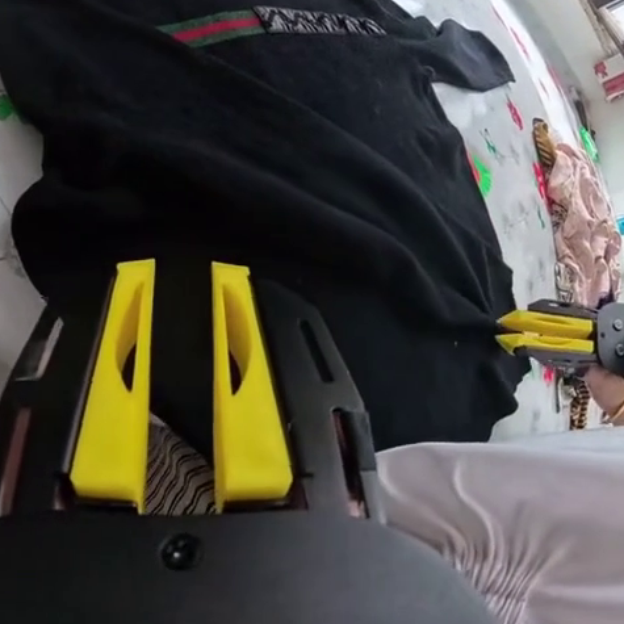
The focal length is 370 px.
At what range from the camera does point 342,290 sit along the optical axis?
0.965ft

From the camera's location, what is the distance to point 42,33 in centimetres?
14.2

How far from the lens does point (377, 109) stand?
355 millimetres

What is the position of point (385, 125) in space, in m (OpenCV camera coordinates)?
(0.086, -0.187, 0.359)

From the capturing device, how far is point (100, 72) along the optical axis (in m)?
0.171

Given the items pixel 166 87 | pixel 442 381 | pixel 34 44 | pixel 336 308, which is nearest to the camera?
pixel 34 44

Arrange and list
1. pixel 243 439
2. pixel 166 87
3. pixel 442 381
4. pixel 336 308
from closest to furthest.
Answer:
1. pixel 243 439
2. pixel 166 87
3. pixel 336 308
4. pixel 442 381

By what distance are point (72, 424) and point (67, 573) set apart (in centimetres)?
3.1

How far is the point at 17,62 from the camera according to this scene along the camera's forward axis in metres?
0.138

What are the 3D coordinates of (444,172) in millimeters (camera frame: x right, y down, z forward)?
(168, -158, 426)

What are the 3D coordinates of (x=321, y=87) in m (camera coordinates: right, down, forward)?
(0.020, -0.203, 0.307)

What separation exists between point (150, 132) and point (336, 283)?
0.570 feet

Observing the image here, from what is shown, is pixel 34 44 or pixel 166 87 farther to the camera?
pixel 166 87

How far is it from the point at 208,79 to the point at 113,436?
0.254 metres

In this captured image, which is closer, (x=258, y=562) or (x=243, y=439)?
(x=258, y=562)

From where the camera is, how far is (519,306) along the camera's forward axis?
0.564m

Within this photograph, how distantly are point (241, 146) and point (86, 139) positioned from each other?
0.110 metres

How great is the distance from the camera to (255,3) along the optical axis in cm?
27.1

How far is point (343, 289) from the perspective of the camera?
294mm

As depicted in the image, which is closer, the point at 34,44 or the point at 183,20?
the point at 34,44

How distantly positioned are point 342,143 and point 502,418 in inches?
16.10

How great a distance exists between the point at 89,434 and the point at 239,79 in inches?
10.66

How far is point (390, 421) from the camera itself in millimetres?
325
